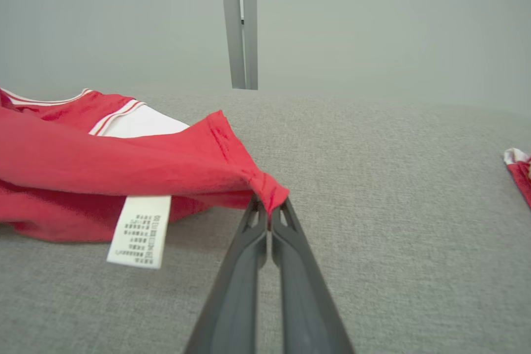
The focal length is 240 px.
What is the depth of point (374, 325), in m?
0.129
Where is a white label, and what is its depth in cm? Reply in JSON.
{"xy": [136, 247], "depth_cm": 10.0}
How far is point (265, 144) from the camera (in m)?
0.245
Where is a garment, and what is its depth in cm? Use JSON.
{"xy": [54, 177], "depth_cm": 12.7}
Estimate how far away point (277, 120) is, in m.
0.284
